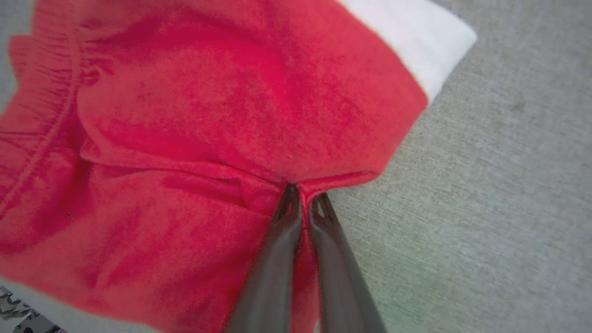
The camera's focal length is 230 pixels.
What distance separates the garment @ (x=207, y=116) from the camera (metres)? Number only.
0.101
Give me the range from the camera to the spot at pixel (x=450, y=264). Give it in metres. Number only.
0.095
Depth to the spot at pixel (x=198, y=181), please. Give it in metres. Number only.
0.103
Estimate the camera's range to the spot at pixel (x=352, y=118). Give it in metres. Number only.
0.095
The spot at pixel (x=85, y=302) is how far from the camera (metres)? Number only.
0.102
